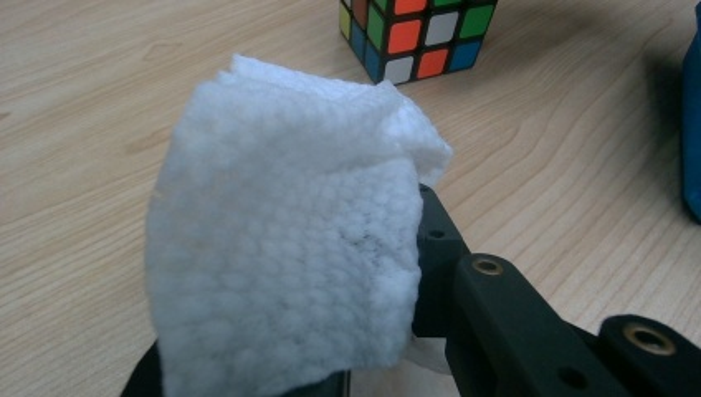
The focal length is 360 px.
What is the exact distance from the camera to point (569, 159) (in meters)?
0.159

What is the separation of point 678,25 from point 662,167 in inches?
4.99

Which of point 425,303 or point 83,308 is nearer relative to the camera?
point 425,303

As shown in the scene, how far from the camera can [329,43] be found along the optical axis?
19.8 centimetres

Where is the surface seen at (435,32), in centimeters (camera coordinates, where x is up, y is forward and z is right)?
(7.5, 16.1, 3.9)

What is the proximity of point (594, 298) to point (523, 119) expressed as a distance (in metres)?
0.086

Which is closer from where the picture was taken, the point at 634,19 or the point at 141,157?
the point at 141,157

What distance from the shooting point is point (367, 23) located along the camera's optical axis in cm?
16.5

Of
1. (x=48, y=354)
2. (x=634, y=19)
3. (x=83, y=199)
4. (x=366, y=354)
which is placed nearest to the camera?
(x=366, y=354)

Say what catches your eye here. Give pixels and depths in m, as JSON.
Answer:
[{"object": "colourful puzzle cube", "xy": [417, 35], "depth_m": 0.159}, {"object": "white wet wipe", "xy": [281, 240], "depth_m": 0.062}]

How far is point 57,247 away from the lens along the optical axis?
0.129 metres

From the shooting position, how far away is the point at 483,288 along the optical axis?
0.211ft

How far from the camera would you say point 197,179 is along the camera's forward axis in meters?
0.058

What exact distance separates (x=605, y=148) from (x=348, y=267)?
0.516ft

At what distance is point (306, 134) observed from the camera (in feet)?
0.228

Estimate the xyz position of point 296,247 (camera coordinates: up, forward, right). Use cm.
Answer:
(-0.9, 6.3, -0.9)

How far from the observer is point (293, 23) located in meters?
0.207

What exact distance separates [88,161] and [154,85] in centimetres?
5.0
